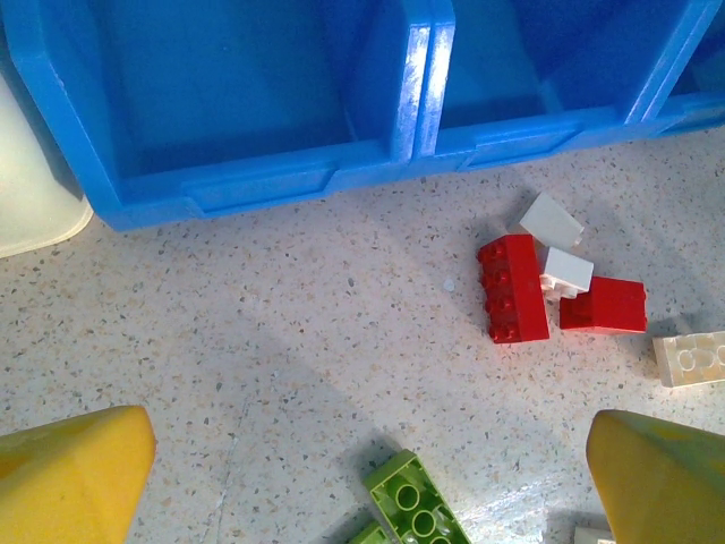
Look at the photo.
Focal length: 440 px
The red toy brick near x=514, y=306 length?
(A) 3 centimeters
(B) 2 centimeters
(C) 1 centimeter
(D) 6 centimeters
D

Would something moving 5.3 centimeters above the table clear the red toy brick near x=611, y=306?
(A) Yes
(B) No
A

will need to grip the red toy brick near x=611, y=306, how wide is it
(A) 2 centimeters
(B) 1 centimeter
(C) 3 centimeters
C

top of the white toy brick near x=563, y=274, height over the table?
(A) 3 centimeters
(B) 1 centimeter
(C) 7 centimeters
A

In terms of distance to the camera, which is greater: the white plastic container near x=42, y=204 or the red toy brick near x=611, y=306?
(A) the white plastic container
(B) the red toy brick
B

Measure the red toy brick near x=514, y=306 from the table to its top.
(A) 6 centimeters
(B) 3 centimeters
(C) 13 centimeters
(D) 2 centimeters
B

